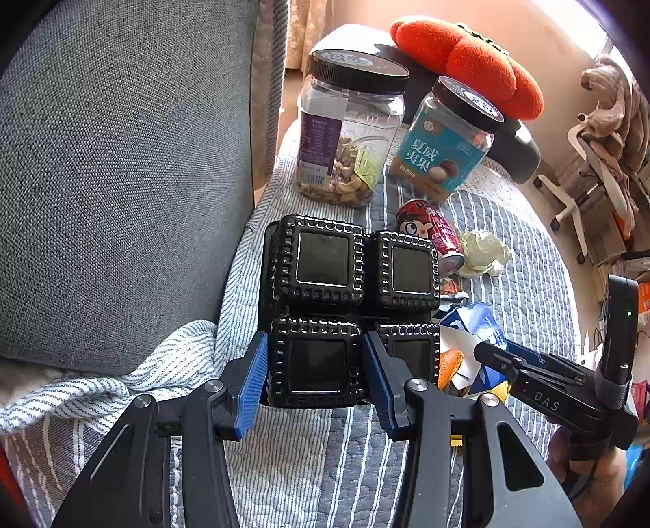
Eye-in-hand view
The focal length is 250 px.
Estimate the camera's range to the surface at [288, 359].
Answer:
The camera is 10.3 cm from the surface at [288, 359].
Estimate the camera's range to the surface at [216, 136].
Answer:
The camera is 11.0 cm from the surface at [216, 136].
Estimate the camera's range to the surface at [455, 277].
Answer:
The camera is 26.9 cm from the surface at [455, 277].
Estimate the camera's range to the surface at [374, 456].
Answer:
The camera is 17.8 cm from the surface at [374, 456].
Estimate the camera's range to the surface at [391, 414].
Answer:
The camera is 6.4 cm from the surface at [391, 414].
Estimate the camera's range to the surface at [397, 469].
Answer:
The camera is 17.3 cm from the surface at [397, 469].
